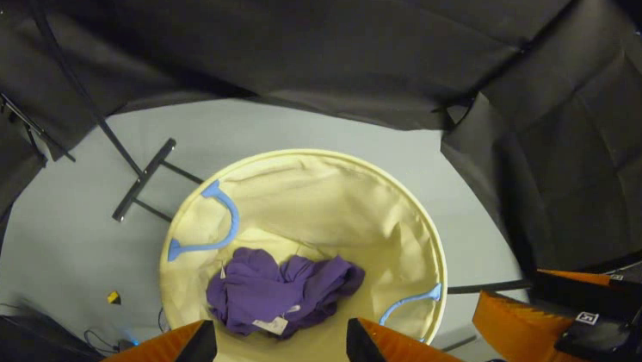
Range to the surface at x=472, y=203 (cm)? 113.0
How far into the scene is the surface at x=489, y=129, counting from the camera (cm)? 110.4
How far from the camera would you say the surface at x=381, y=163 is (cm)? 105.2
Measure the straight-line distance from the surface at x=472, y=131 to the surface at x=404, y=153. Measure in cm. 41.8
how far away is the surface at x=436, y=165 from the camera in this shot
Measure in cm. 115.3
